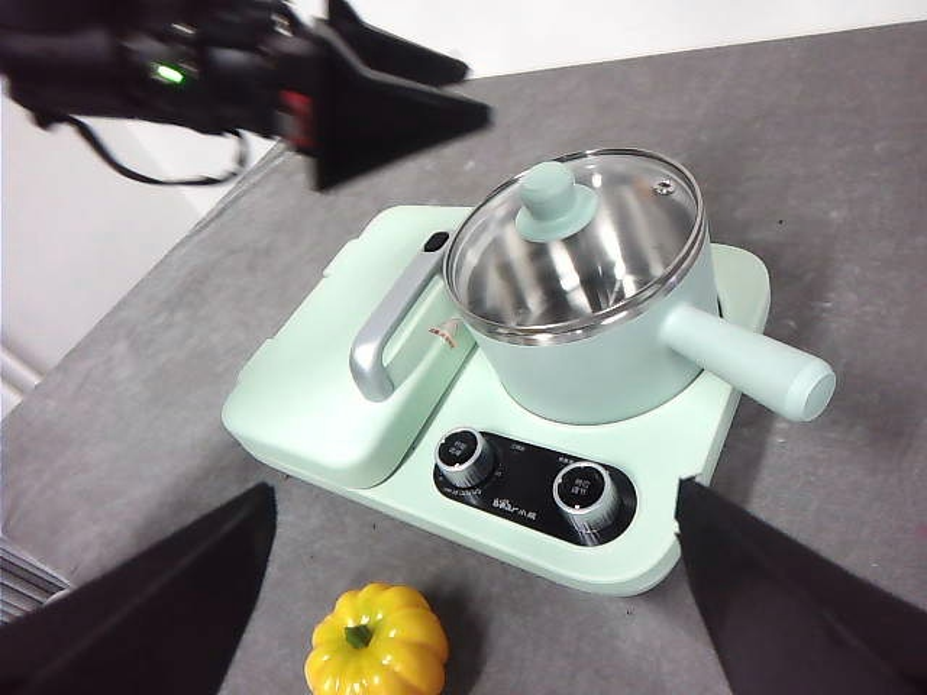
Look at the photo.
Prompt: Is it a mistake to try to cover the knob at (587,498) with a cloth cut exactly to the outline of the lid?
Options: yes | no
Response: no

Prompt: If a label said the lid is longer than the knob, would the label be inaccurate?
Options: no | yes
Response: no

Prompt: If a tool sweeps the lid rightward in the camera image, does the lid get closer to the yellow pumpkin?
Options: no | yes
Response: no

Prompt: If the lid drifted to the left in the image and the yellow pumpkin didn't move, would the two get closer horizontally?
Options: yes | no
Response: yes

